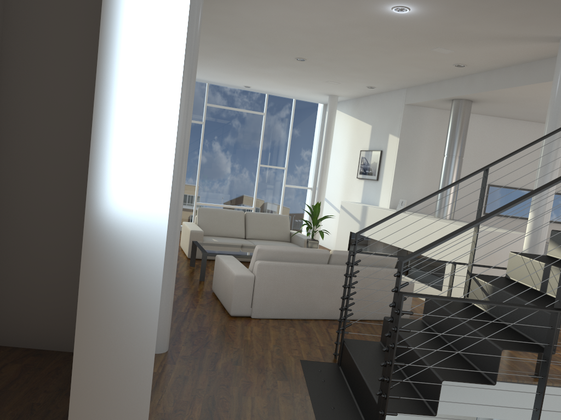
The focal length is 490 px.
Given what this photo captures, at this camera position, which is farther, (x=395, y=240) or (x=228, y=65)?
(x=228, y=65)

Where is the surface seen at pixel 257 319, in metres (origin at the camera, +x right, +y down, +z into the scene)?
(-0.18, 0.75, 3.76)

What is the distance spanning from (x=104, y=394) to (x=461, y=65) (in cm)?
483

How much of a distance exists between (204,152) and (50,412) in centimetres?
615

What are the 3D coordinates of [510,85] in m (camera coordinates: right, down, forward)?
(2.17, -1.30, 4.59)

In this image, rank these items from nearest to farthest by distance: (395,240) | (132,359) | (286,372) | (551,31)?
1. (132,359)
2. (286,372)
3. (551,31)
4. (395,240)

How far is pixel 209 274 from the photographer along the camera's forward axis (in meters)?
5.07

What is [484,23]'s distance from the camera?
11.7ft

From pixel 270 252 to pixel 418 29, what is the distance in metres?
2.13

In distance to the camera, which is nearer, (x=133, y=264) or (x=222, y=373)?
(x=133, y=264)

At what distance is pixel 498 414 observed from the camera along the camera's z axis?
3.17 metres

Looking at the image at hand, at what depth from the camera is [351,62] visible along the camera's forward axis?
520cm

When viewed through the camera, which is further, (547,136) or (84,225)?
(547,136)

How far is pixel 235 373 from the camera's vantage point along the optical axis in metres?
2.72

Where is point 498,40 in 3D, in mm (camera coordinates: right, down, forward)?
(1744, -1464, 3890)

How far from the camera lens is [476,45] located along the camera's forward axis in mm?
4099

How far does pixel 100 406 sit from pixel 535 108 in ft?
19.0

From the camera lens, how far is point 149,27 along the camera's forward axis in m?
0.79

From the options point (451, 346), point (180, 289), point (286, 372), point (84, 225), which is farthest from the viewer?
point (180, 289)

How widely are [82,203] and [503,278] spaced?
253 cm

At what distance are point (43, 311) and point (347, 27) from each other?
3137 millimetres

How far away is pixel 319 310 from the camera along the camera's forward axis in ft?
12.9

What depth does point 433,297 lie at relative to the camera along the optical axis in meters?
2.02
